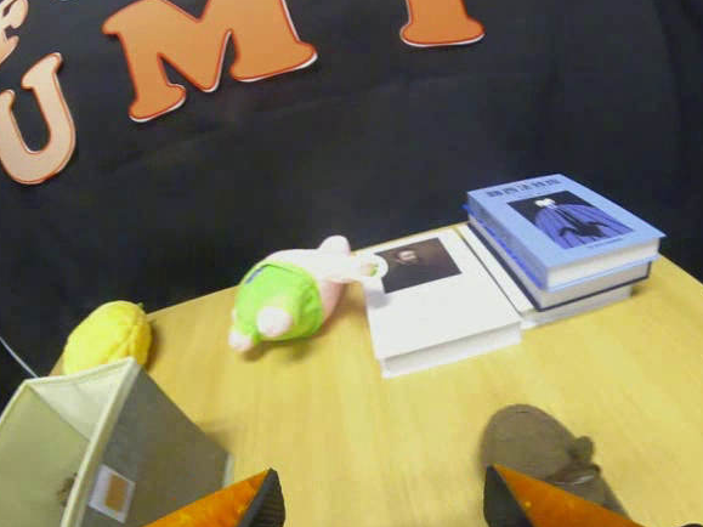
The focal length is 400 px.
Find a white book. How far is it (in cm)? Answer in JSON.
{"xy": [443, 318], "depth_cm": 43.4}
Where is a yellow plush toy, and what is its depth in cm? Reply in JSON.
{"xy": [108, 336], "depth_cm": 49.2}
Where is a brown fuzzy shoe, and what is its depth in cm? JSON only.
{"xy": [529, 443], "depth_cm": 26.1}
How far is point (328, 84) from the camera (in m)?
0.580
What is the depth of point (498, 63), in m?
0.575
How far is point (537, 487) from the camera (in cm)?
11.5
